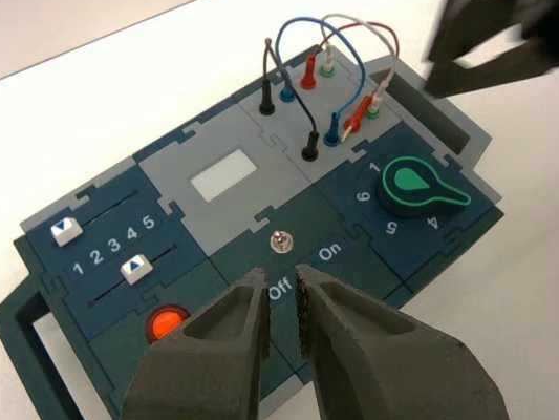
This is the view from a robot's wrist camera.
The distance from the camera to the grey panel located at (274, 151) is 36.7 cm.
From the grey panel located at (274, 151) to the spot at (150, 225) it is 11.3 cm.
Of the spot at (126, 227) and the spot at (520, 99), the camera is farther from the spot at (520, 99).
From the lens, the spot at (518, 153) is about 42.0 cm away.
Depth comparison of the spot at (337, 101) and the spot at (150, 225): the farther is the spot at (337, 101).
